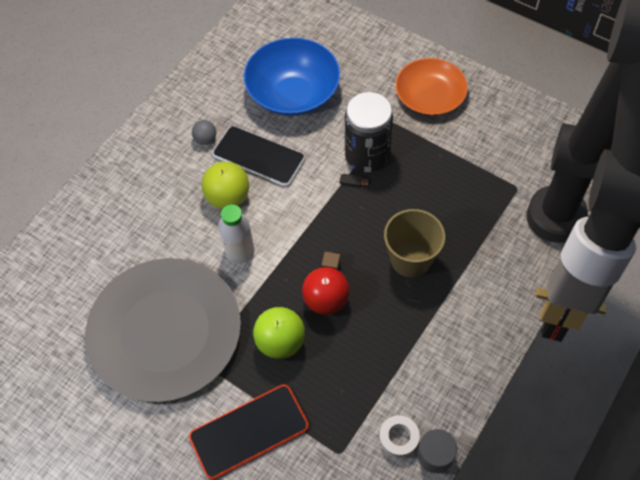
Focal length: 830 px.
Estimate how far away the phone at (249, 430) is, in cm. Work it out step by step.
Physical span ≈ 15.7 cm
Edge pixels: (198, 456), (298, 407)
Apparent span = √((298 - 198)² + (456 - 407)²) = 111 px
Depth = focal length · physical span / apparent span = 830 · 15.7 / 111 = 117.4 cm
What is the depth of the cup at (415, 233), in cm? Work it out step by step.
Physical span ≈ 10.0 cm
Edge pixels: (393, 267), (429, 213)
Apparent span = √((429 - 393)² + (267 - 213)²) = 65 px
Depth = focal length · physical span / apparent span = 830 · 10.0 / 65 = 127.7 cm
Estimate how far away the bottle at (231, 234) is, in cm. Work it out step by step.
Physical span ≈ 4.5 cm
Edge pixels: (221, 237), (250, 230)
Apparent span = √((250 - 221)² + (237 - 230)²) = 30 px
Depth = focal length · physical span / apparent span = 830 · 4.5 / 30 = 124.5 cm
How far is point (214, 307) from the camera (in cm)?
129.0
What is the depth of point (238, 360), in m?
1.256
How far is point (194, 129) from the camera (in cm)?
142.3
